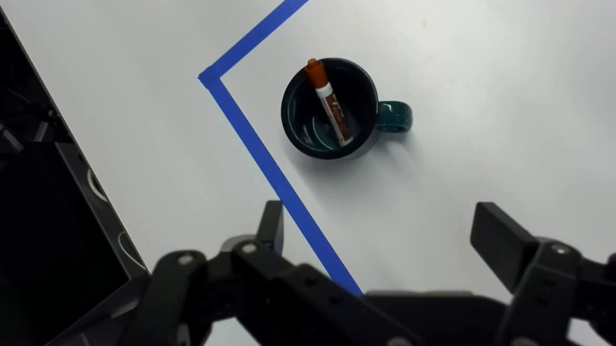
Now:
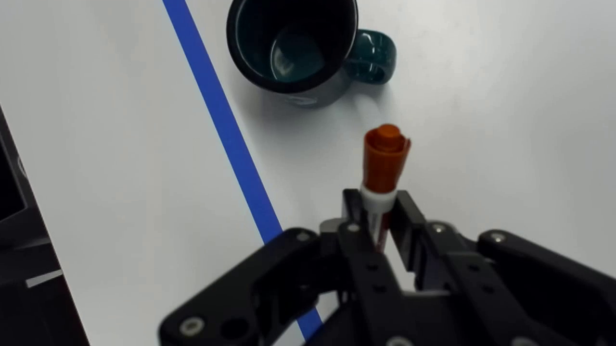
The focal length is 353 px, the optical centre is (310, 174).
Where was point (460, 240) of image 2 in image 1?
on the gripper
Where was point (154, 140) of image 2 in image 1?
[234, 203]
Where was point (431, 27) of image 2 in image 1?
[437, 77]
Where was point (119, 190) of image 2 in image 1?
hidden
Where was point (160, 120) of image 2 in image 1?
[236, 187]
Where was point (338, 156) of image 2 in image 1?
[381, 192]
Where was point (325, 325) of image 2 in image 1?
on the gripper
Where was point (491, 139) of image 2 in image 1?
[505, 159]
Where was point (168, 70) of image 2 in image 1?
[235, 148]
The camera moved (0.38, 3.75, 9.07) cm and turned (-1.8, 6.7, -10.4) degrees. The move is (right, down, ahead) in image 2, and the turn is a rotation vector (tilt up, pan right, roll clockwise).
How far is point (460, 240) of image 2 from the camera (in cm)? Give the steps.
Same point in image 1: it moves with the camera, so can't triangulate
Depth ≈ 12.2 cm
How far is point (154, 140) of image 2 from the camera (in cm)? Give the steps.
Same point in image 1: (234, 203)
Lens distortion: small
Without the rotation = (234, 203) rotated by (1.8, -6.7, 10.4) degrees = (187, 174)
Disparity in y = 174 − 140 = 34 px
Pixels from centre = 174 − 174 = 0 px
Depth = (focal length × move down − pixels from centre × move ahead) / disparity = (353 × 3.75 − 0 × 9.07) / 34 = (1323.75 − 0) / 34 = 1323.75 / 34 = 38.9 cm
